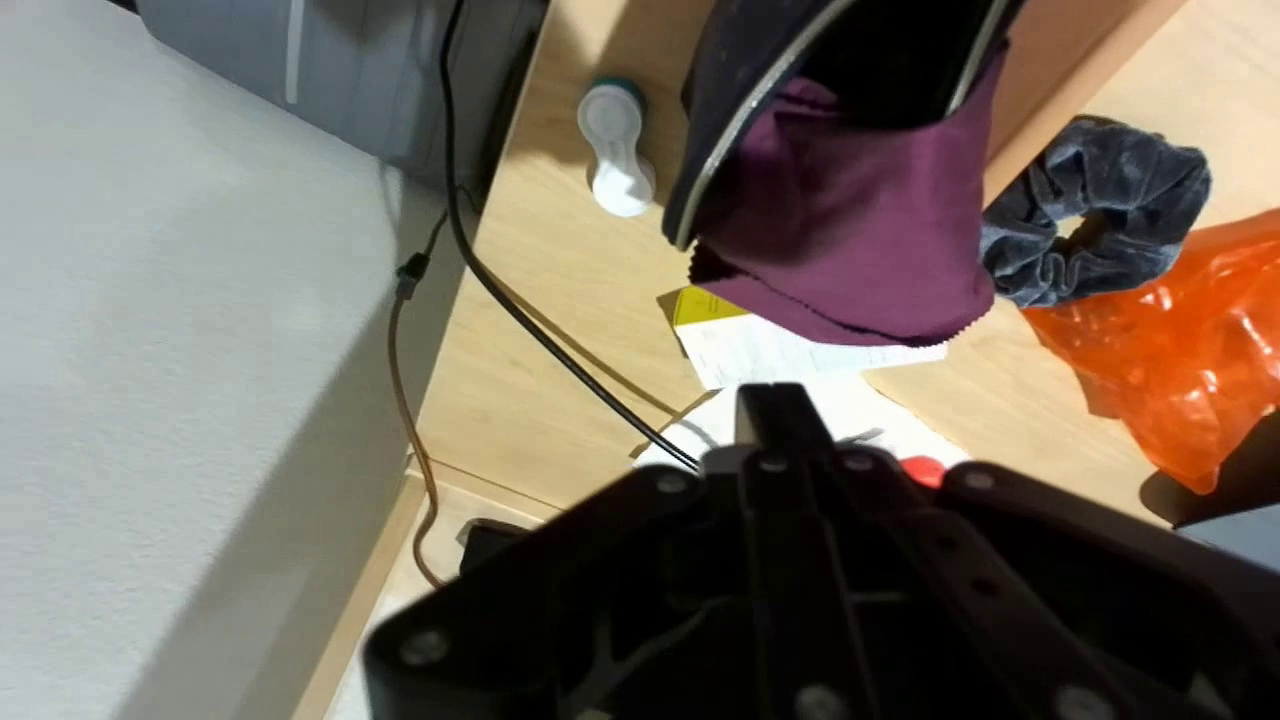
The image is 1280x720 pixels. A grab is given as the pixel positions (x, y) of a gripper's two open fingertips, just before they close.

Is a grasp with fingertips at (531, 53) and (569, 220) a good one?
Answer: No

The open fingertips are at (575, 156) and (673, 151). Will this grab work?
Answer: Yes

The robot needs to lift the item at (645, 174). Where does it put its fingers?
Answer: [[574, 148], [668, 143]]

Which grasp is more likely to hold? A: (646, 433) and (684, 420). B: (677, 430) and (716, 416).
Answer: A

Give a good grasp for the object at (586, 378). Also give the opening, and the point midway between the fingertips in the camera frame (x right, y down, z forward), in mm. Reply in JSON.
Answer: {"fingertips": [[637, 435], [685, 408]], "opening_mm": 49, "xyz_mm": [11, 41, 495]}

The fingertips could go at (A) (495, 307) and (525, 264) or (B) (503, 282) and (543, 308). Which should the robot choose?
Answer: A

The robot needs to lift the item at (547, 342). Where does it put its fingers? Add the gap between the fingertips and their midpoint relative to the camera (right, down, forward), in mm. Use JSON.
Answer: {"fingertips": [[478, 301], [571, 289]], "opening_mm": 61, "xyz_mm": [-70, -38, 428]}

